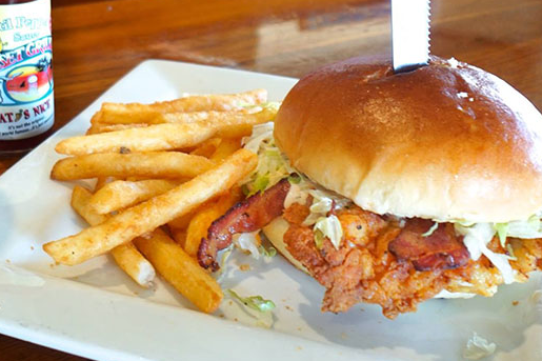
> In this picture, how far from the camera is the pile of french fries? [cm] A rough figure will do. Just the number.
44
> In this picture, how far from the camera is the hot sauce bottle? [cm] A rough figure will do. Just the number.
47
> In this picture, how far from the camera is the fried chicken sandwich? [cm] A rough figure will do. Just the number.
38
